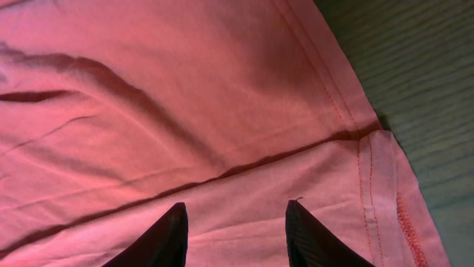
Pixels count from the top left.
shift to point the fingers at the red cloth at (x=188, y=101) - Left by 0.033 m, then up by 0.020 m
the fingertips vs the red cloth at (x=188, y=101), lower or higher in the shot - Lower
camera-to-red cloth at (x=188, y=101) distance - 0.170 m
